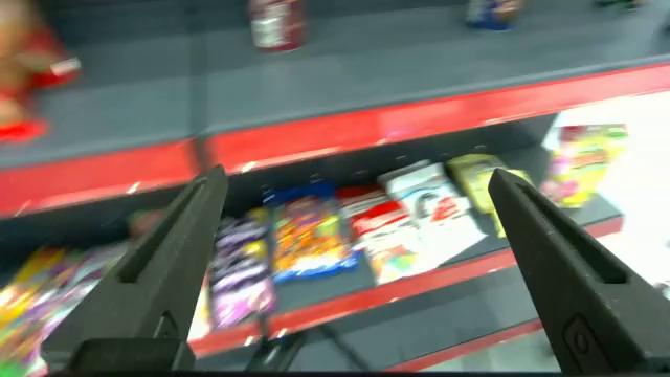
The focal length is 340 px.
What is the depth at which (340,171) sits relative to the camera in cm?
85.4

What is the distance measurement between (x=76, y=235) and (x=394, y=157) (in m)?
0.807

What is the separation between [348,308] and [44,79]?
0.610 metres

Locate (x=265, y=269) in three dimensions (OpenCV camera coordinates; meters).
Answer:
(-0.141, 0.151, 0.696)

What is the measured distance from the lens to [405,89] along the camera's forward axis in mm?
412

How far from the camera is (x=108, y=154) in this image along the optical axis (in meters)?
0.344

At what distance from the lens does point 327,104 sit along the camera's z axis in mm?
392

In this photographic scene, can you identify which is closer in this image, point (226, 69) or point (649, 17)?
point (226, 69)

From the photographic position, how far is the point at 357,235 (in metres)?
0.742

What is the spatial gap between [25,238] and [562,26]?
119.8 cm

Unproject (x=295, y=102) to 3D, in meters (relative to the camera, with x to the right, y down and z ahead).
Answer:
(-0.045, -0.109, 0.396)

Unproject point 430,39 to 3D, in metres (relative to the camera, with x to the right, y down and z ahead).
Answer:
(0.148, -0.241, 0.521)

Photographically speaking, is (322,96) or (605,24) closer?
(322,96)

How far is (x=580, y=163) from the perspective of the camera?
0.759 m

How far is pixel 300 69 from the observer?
46.0 centimetres

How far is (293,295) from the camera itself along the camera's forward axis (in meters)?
0.667

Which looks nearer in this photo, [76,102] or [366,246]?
[76,102]

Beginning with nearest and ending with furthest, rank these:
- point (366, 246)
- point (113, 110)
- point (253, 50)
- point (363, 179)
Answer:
1. point (113, 110)
2. point (253, 50)
3. point (366, 246)
4. point (363, 179)

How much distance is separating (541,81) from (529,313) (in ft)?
2.861

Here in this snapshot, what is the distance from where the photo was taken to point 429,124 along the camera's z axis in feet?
1.325

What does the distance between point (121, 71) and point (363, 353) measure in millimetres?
896

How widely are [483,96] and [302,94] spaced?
0.218 m

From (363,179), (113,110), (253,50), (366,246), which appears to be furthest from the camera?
(363,179)
